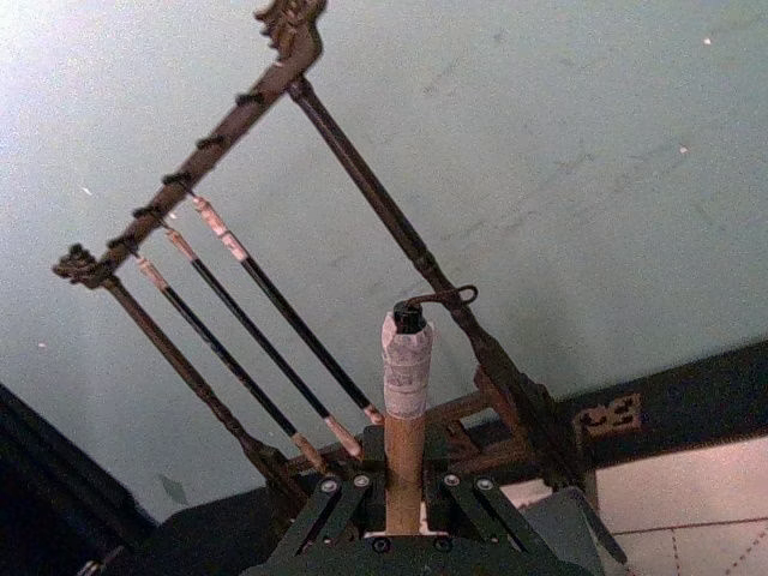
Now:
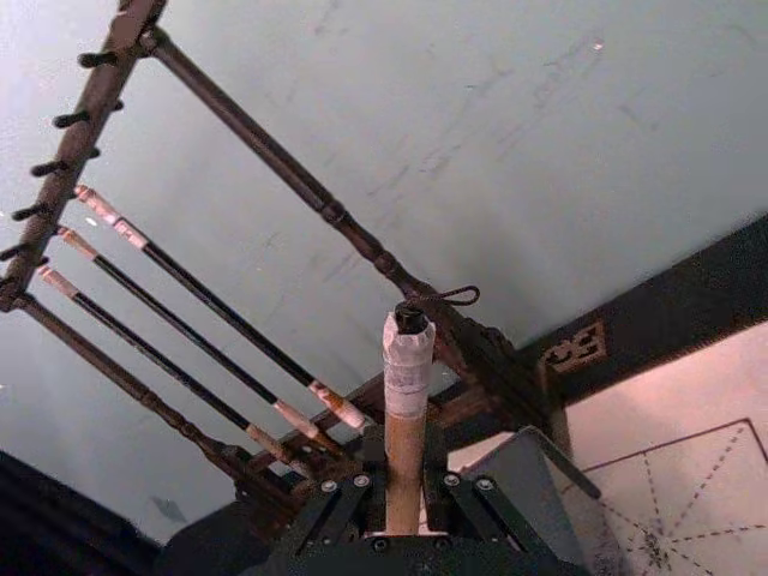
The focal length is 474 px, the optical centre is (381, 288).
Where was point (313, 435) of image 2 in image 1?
[355, 452]
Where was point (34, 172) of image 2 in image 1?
[163, 181]
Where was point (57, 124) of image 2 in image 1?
[196, 144]
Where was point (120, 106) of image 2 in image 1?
[246, 132]
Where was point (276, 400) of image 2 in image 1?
[328, 415]
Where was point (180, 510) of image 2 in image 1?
[185, 493]
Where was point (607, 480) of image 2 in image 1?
[634, 548]
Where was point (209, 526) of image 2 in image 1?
[211, 513]
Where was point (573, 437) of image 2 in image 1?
[601, 501]
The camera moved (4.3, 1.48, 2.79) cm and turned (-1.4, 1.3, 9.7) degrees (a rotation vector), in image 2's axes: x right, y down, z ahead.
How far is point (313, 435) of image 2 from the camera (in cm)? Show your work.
In image 1: (355, 452)
Lens distortion: small
With the camera's turn undone = (355, 452) rotated by (1.4, -1.3, -9.7) degrees = (371, 442)
Disparity in x = 371 - 313 = 58 px
Pixels from centre = 371 - 381 = -10 px
Depth = (focal length * move right - pixels from centre * move ahead) / disparity = (474 * 4.3 - (-10) * 2.79) / 58 = (2038.2 - (-27.9)) / 58 = 2066.1 / 58 = 35.6 cm
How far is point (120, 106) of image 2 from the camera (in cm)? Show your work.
In image 1: (246, 132)
Lens distortion: small
With the camera's turn undone = (246, 132) rotated by (1.4, -1.3, -9.7) degrees = (207, 144)
Disparity in x = 207 - 120 = 87 px
Pixels from centre = 207 - 381 = -174 px
Depth = (focal length * move right - pixels from centre * move ahead) / disparity = (474 * 4.3 - (-174) * 2.79) / 87 = (2038.2 - (-485.46)) / 87 = 2523.66 / 87 = 29.0 cm
